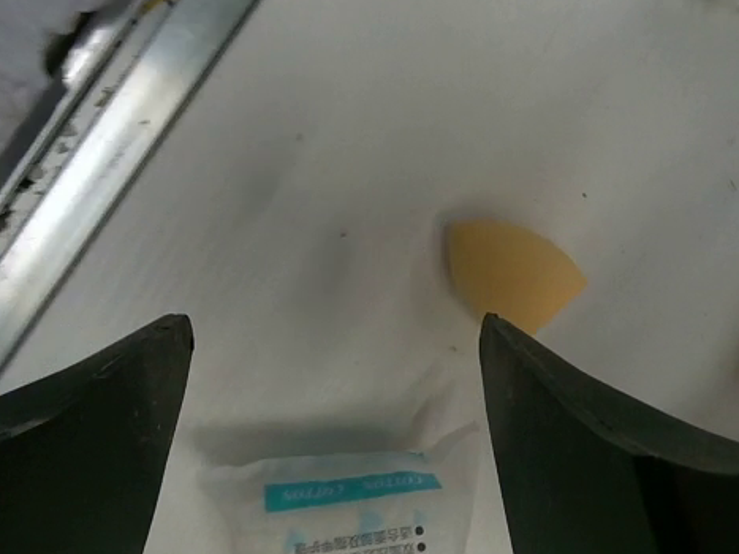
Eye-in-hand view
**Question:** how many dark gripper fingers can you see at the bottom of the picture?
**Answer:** two of them

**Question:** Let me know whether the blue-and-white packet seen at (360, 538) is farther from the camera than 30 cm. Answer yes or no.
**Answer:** no

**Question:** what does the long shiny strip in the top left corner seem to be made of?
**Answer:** it looks like it's made of metal.

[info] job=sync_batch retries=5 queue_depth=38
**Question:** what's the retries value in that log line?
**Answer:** 5

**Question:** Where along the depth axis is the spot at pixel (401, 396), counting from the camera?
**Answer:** ~24.6 cm

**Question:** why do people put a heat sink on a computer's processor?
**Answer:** it draws heat away from the chip so it doesn't get too hot.

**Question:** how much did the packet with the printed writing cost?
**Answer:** i can't tell what it cost from a photo.

